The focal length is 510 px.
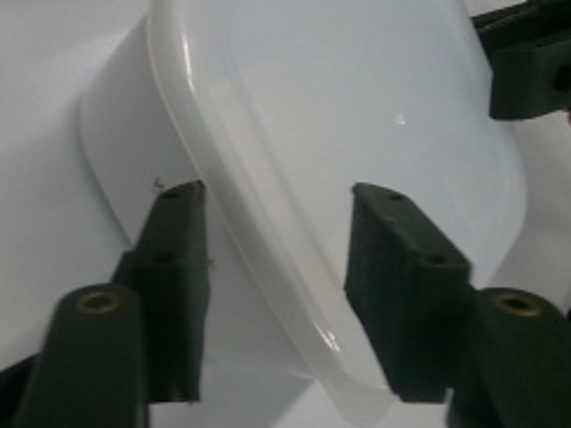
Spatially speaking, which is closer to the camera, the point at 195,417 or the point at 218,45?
the point at 218,45

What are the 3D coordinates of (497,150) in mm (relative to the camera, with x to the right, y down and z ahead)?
(70, -21, 177)

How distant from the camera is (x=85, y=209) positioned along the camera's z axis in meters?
0.140

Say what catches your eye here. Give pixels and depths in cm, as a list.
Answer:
- white container (335,111): 12.1 cm

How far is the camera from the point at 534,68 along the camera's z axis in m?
0.164

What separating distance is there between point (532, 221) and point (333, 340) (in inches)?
10.81

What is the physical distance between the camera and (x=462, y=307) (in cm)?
7.3

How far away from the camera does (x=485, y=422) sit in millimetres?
65

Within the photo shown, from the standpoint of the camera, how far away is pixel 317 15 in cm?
11.9

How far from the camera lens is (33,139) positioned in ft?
0.441

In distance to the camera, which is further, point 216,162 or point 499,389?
point 216,162

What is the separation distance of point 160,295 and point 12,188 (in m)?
0.079

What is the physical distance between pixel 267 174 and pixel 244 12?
0.036 meters

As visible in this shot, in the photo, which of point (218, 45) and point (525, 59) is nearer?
point (218, 45)

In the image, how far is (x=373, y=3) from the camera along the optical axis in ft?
0.471

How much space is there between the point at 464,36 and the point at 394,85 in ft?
0.162

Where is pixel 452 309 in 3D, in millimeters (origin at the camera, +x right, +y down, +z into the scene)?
(23, 14, 73)

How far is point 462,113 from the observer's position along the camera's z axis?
166 millimetres
